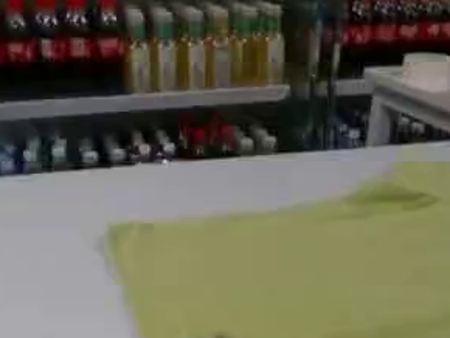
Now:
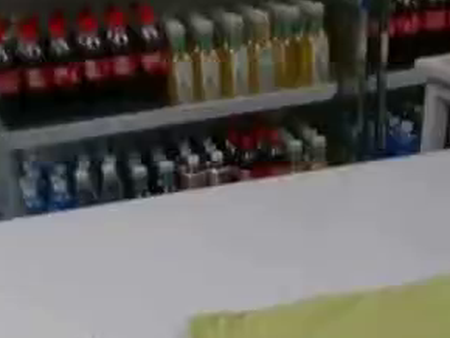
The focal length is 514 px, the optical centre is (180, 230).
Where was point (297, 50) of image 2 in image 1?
[253, 49]
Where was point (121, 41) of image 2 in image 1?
[79, 22]
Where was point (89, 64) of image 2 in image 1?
[44, 43]
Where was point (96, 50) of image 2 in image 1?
[53, 29]
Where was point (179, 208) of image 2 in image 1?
[120, 183]
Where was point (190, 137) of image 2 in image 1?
[143, 127]
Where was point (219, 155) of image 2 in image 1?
[171, 147]
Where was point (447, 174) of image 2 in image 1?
[380, 168]
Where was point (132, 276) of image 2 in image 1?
[65, 241]
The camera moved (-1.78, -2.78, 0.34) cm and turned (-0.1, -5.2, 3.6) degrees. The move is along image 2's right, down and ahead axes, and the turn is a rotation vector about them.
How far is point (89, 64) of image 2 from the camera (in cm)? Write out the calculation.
Same point in image 1: (44, 43)
Lens distortion: small
Without the rotation = (44, 43) rotated by (0.1, 5.2, -3.6) degrees = (82, 53)
Disparity in y = 53 - 64 = -11 px
Pixels from centre = 53 - 230 = -177 px
Depth = (focal length * move down - pixels from centre * move ahead) / disparity = (514 * (-2.78) - (-177) * 0.34) / (-11) = (-1428.92 - (-60.18)) / (-11) = -1368.74 / (-11) = 124.4 cm
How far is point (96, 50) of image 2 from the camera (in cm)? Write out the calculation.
Same point in image 1: (53, 29)
Lens distortion: small
Without the rotation = (53, 29) rotated by (0.1, 5.2, -3.6) degrees = (89, 39)
Disparity in y = 39 - 50 = -11 px
Pixels from centre = 39 - 230 = -191 px
Depth = (focal length * move down - pixels from centre * move ahead) / disparity = (514 * (-2.78) - (-191) * 0.34) / (-11) = (-1428.92 - (-64.94)) / (-11) = -1363.98 / (-11) = 124.0 cm
